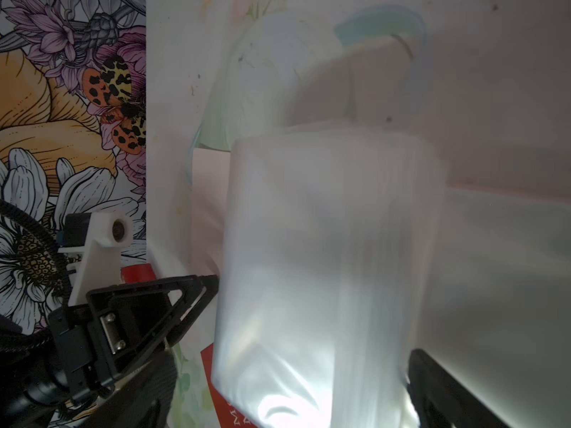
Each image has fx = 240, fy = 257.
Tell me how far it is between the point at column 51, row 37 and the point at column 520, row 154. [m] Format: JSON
{"result_m": 0.582}

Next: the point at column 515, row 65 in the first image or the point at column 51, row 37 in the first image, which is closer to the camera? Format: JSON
{"result": "point at column 515, row 65 in the first image"}

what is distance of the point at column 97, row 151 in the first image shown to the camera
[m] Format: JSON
{"result_m": 0.443}

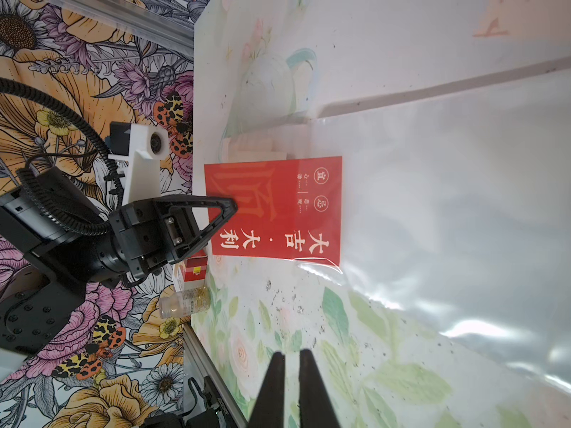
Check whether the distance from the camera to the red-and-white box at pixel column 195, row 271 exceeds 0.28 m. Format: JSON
{"result": true}

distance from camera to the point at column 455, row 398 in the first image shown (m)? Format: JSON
{"result_m": 0.065}

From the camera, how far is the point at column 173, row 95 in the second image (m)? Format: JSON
{"result_m": 0.635}

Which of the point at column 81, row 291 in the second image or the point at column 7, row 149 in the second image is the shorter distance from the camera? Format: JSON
{"result": "point at column 81, row 291 in the second image"}

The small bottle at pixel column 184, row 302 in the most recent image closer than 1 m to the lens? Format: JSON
{"result": true}

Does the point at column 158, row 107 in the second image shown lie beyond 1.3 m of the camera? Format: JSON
{"result": false}

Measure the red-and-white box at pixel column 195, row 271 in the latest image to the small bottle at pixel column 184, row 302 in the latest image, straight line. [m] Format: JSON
{"result_m": 0.063}

